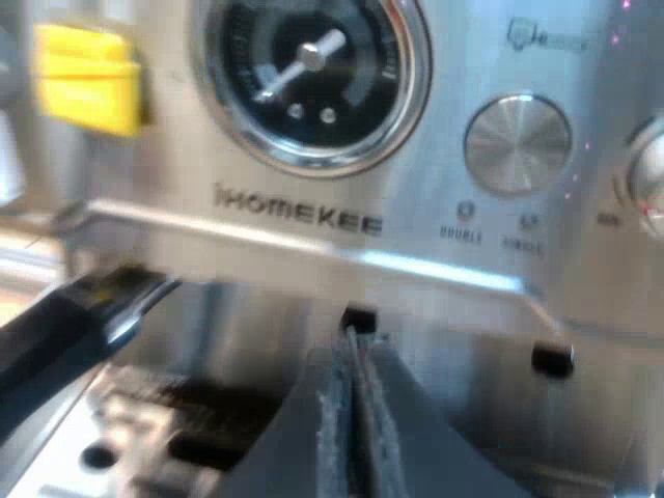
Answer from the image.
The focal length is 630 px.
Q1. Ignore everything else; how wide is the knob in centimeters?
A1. 2.2cm.

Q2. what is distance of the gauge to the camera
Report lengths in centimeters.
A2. 13.3cm.

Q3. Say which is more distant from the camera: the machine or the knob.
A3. The machine.

